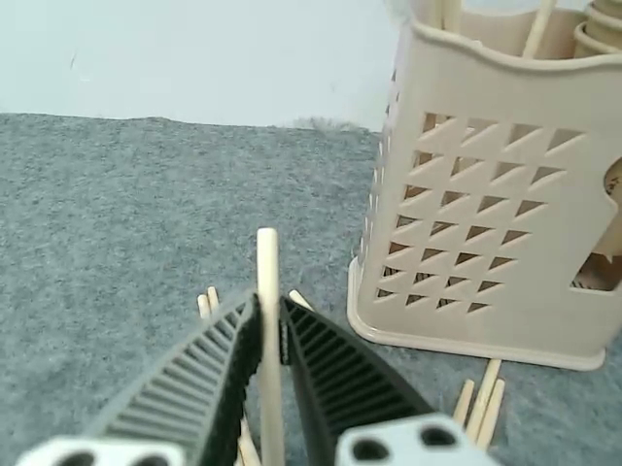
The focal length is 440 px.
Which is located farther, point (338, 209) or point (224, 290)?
point (338, 209)

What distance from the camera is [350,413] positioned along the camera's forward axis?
8.4cm

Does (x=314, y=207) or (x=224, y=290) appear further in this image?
(x=314, y=207)

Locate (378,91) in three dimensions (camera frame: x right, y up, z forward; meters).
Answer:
(0.061, 0.129, 0.397)

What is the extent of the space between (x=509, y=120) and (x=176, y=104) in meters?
0.316

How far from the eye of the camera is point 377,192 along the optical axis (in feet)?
0.699

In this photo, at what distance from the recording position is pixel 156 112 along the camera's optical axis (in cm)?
39.8

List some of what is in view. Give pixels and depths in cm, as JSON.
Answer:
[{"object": "paper cup", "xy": [602, 33], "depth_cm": 16.3}, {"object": "wooden chopstick", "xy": [267, 267], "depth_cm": 13.4}]

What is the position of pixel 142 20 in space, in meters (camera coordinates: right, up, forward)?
(-0.135, 0.171, 0.353)

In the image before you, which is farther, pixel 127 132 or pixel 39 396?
pixel 127 132

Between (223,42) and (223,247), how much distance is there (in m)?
0.183

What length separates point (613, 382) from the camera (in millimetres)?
242

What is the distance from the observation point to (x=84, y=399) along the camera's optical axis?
21.0 centimetres

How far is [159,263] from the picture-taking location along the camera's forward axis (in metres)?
0.277

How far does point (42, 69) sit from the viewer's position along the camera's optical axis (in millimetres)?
372

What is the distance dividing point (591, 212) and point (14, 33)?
16.69 inches

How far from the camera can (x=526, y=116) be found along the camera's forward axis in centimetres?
15.1

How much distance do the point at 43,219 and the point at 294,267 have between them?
0.172 m
